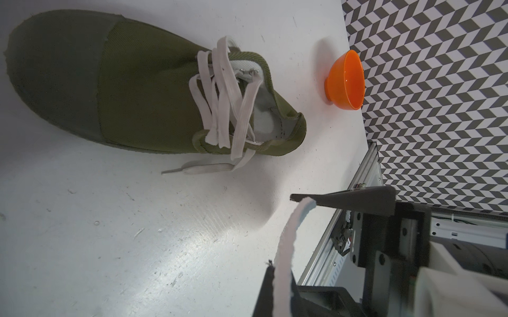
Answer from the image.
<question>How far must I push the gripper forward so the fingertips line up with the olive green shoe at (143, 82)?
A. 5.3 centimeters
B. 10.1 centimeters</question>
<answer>B</answer>
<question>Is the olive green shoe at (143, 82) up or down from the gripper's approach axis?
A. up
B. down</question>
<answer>A</answer>
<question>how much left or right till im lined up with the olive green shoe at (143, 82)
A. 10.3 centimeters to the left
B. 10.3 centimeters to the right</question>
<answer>A</answer>
